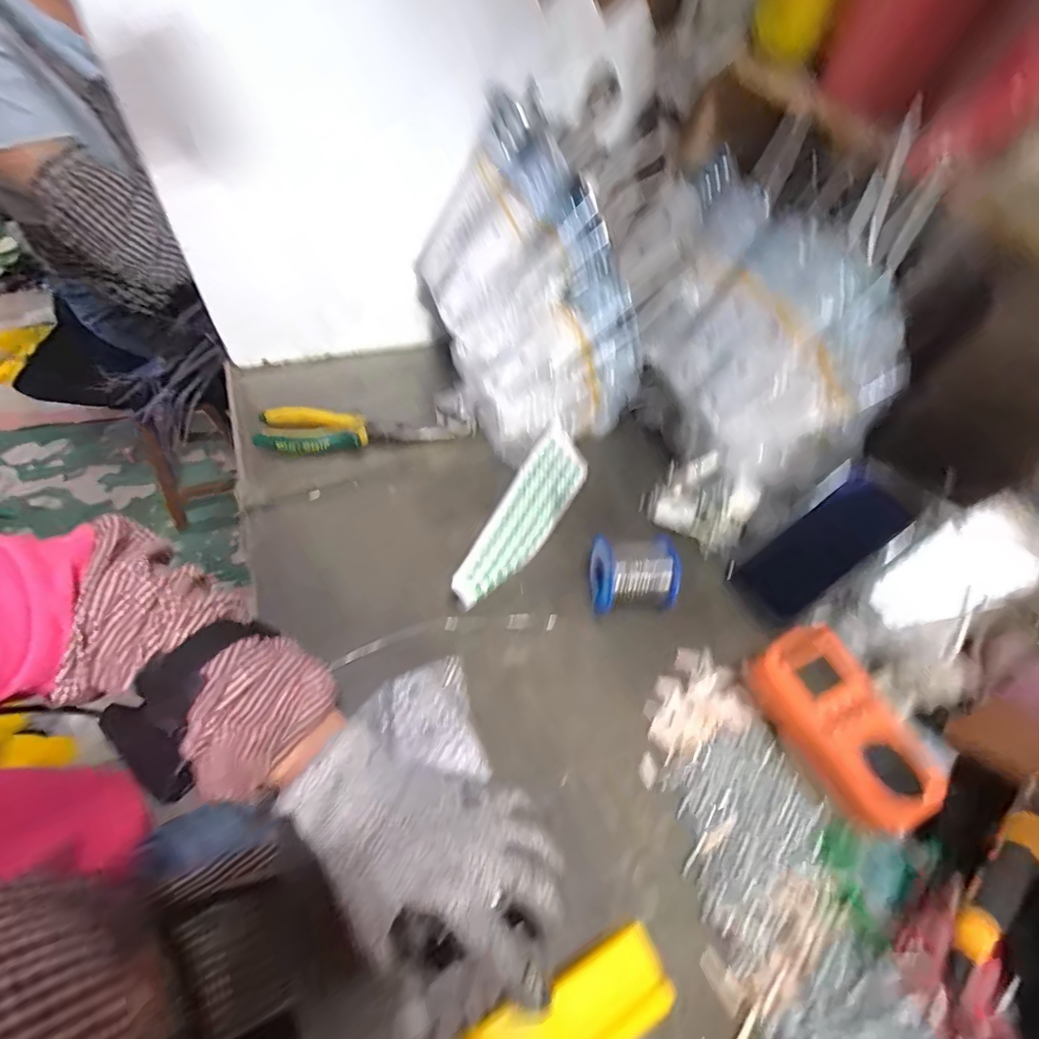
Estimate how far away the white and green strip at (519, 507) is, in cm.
47.8
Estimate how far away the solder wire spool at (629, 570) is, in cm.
45.1
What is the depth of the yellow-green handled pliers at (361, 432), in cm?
53.1
